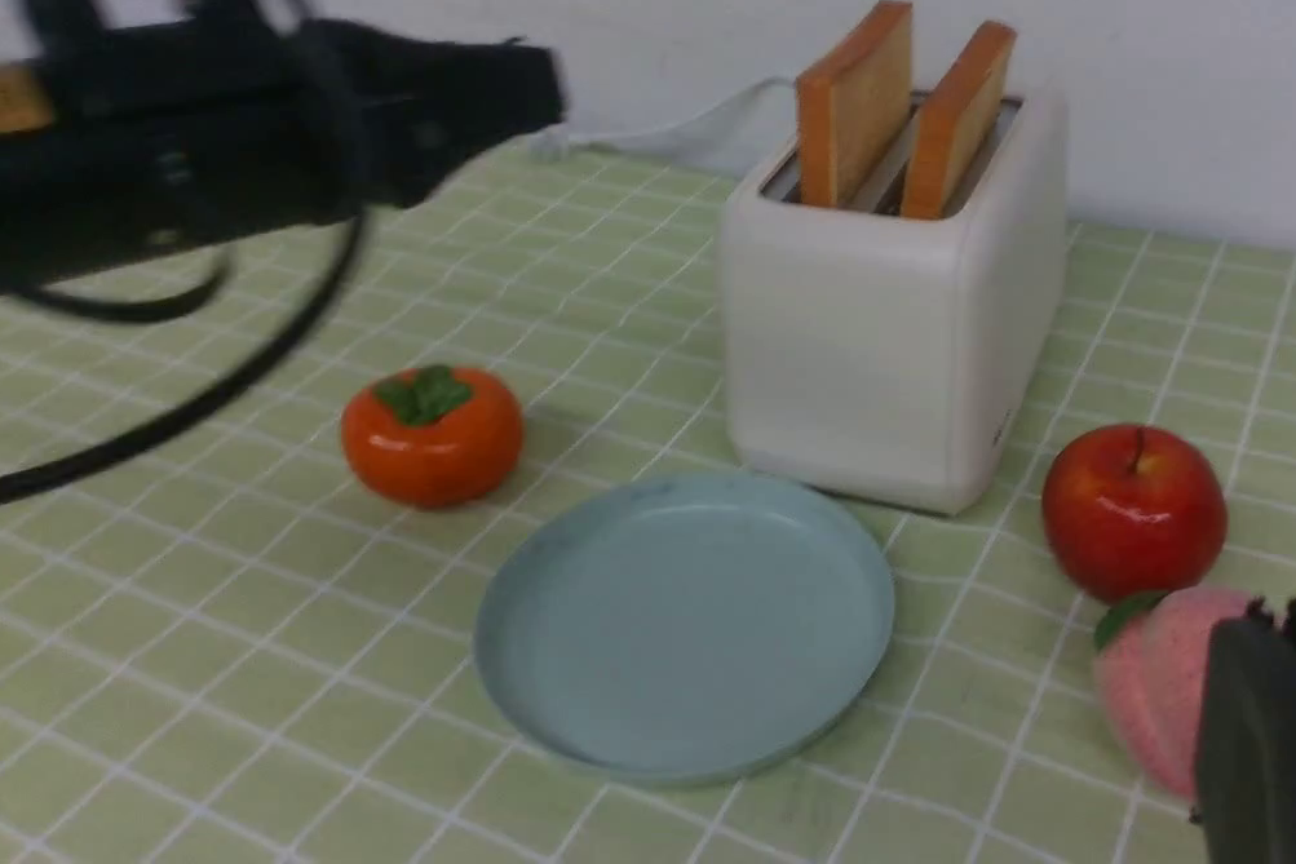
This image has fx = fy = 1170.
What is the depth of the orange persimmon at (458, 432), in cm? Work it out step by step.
Actual span ~ 9.0 cm
Edge pixels: (343, 453), (523, 421)
Apparent span = sqrt((523 - 343)**2 + (453 - 421)**2) = 183 px
Depth = focal length * actual span / apparent span = 1170 * 9.0 / 183 = 57.5 cm
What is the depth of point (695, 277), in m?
0.819
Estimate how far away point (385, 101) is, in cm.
35.7
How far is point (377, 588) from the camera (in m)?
0.583
